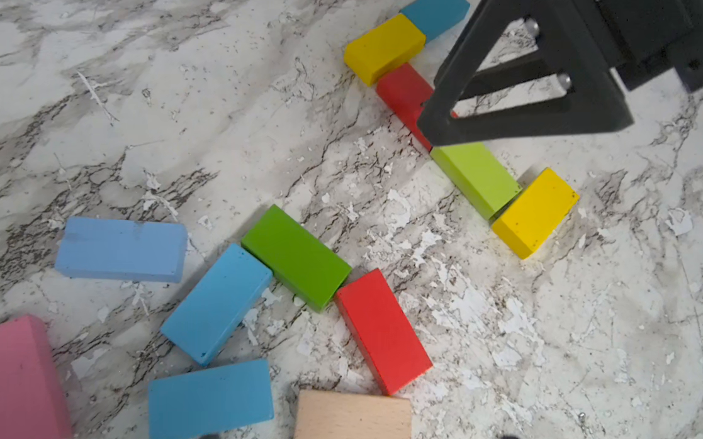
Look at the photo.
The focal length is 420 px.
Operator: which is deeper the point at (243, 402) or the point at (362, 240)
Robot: The point at (362, 240)
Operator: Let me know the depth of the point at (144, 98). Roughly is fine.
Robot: 28 cm
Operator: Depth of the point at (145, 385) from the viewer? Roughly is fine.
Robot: 22 cm
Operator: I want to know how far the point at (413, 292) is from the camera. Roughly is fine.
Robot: 26 cm
